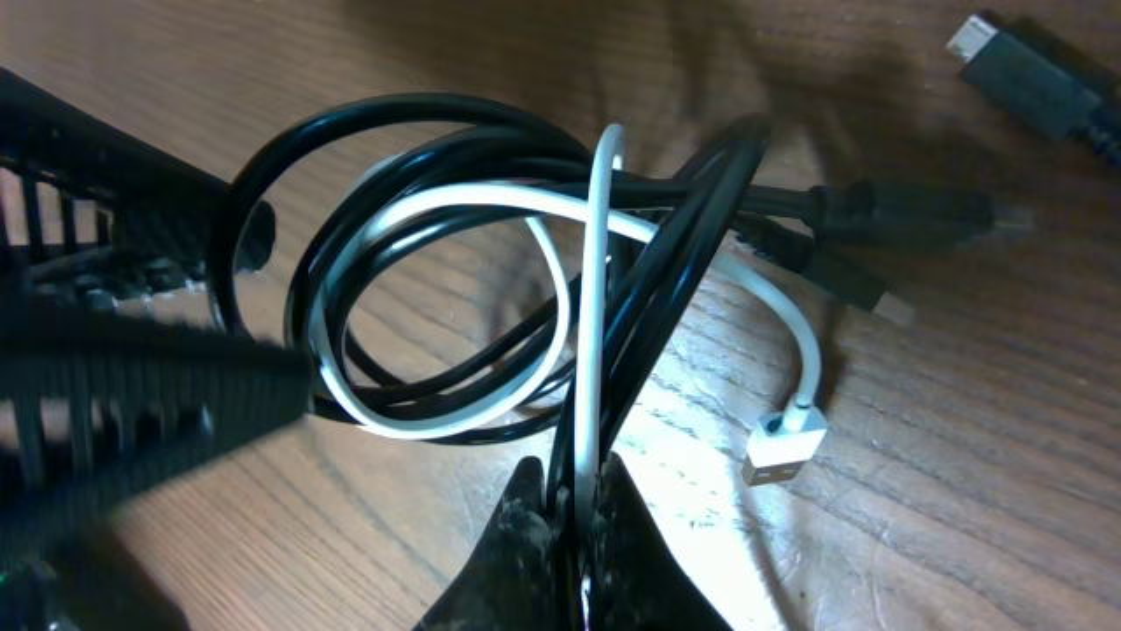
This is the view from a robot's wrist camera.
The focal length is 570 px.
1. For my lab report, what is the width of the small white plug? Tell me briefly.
The small white plug: about 0.016 m.
